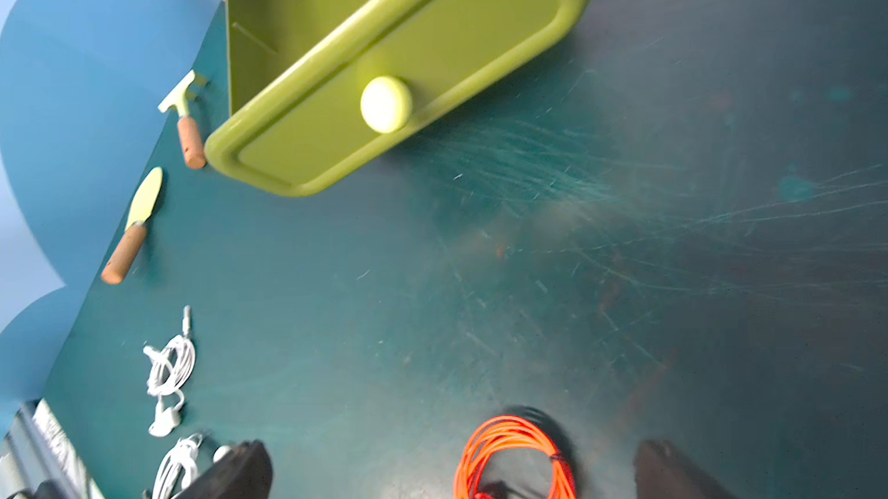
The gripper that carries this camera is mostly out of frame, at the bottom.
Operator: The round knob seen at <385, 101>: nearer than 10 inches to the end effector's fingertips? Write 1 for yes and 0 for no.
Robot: 1
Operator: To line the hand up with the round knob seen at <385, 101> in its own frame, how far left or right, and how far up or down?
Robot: left by 1.1 inches; up by 2.5 inches
